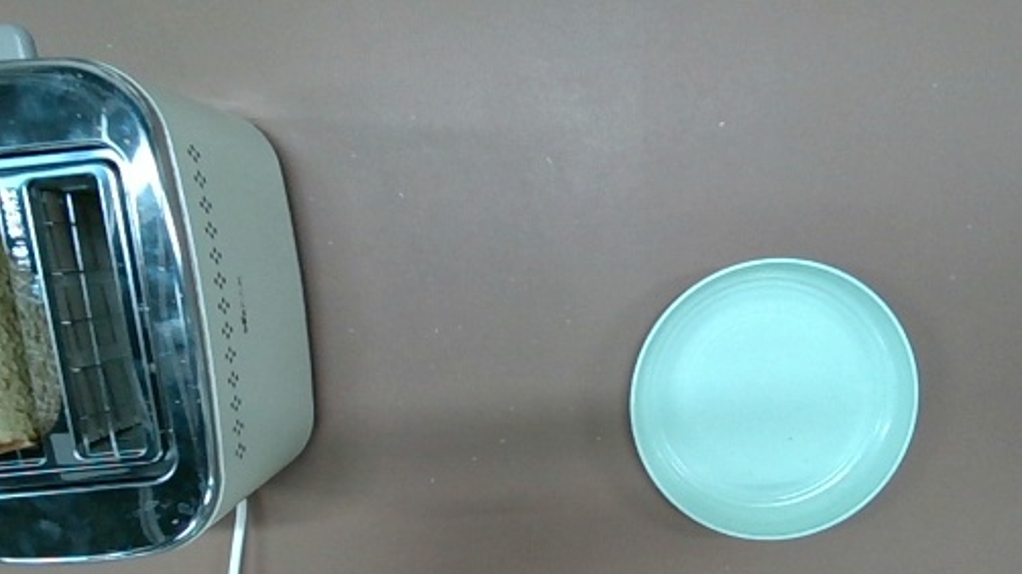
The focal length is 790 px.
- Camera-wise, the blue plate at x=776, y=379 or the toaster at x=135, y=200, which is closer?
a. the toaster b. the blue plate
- a. the toaster
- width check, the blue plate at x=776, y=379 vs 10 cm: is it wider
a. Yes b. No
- a. Yes
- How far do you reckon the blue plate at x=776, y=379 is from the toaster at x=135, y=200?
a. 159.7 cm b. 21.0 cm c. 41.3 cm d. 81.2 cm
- c. 41.3 cm
